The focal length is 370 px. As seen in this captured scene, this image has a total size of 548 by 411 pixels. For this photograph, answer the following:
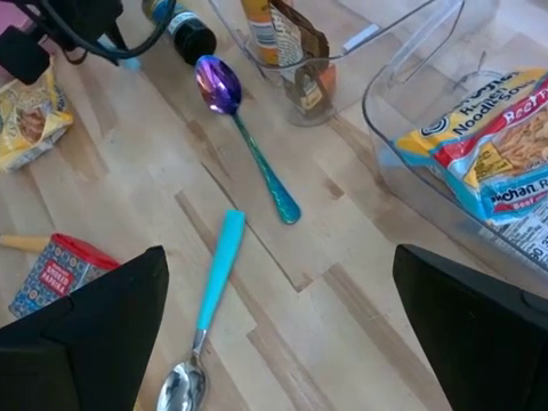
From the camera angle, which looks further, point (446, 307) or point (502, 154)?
point (502, 154)

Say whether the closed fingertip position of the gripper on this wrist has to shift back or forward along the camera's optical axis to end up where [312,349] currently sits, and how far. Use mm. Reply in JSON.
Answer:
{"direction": "forward", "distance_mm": 194}

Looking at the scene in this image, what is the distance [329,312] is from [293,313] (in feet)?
0.097

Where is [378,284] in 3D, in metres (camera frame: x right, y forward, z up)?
(0.084, 0.308, -0.064)

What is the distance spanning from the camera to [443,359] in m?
0.095

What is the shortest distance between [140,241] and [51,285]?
0.290ft

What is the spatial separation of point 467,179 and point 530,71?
0.356ft

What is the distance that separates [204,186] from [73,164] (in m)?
0.176

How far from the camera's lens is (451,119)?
0.285 meters

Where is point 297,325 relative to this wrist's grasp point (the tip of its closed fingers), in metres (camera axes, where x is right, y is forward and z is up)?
(0.014, 0.202, -0.082)

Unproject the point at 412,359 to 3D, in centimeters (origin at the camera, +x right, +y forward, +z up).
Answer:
(10.4, 28.5, -11.5)

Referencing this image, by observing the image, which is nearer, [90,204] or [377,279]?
[377,279]

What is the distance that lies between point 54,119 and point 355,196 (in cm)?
34.4

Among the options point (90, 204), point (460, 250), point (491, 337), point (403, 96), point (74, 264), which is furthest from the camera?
point (90, 204)

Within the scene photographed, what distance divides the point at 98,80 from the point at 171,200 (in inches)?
8.28

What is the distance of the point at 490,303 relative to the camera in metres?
0.078

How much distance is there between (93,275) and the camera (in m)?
0.330

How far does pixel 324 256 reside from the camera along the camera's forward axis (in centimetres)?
32.5

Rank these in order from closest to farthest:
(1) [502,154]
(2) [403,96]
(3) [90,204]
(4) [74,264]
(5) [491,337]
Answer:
(5) [491,337] < (1) [502,154] < (4) [74,264] < (2) [403,96] < (3) [90,204]

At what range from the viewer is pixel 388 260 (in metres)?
0.312

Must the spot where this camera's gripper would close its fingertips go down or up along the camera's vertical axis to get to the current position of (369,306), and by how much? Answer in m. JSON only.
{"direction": "down", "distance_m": 0.063}

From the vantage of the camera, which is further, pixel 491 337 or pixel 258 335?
pixel 258 335

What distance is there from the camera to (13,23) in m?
0.497

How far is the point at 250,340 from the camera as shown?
0.317 meters

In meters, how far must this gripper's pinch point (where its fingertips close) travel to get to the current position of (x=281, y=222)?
0.234

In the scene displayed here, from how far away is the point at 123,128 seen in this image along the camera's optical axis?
0.425 metres

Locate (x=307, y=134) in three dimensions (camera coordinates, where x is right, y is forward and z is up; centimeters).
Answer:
(3.2, 36.6, 7.0)
